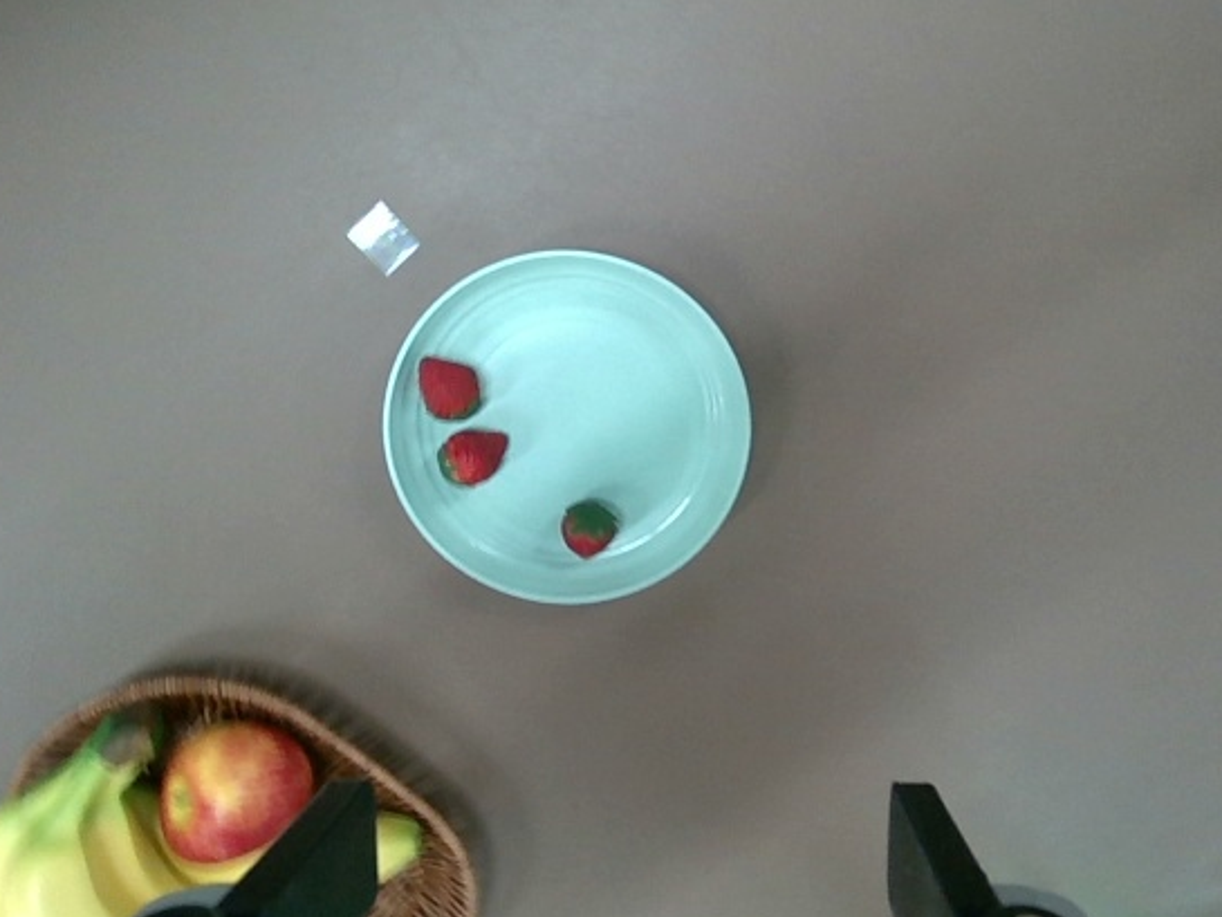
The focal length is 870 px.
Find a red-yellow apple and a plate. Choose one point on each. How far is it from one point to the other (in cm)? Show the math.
Red-yellow apple: pixel (236, 790), depth ≈ 45.6 cm
Plate: pixel (628, 362), depth ≈ 48.9 cm
Offset across the image ≈ 30.8 cm
Depth offset = 48.9 - 45.6 = 3.3 cm
Distance = sqrt(offset across the image^2 + depth offset^2) = sqrt(30.8^2 + 3.3^2) = 31.0 cm
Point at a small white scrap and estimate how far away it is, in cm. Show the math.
Position in the image: (382, 238)
Edges: (363, 218), (404, 259)
Apparent size = sqrt((404 - 363)^2 + (259 - 218)^2) = 58 px
True size ≈ 2.9 cm
Distance = focal length * true size / apparent size = 870 * 2.9 / 58 = 43.5 cm
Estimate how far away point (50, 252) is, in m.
0.44
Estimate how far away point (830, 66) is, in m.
0.46
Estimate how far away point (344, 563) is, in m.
0.51
